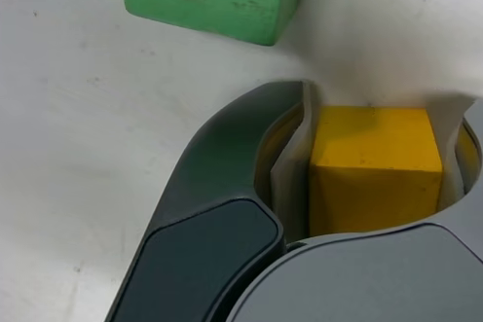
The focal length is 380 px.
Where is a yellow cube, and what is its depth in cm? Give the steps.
Location: (376, 169)
Endpoints: (310, 171), (441, 171)
Size in the image = 441 - 310 = 131 px
True size ≈ 3.8 cm
Depth = focal length · true size / size in the image = 380 · 3.8 / 131 = 11.0 cm
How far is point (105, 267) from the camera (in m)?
0.222
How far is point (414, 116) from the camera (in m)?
0.135
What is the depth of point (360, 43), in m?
0.131
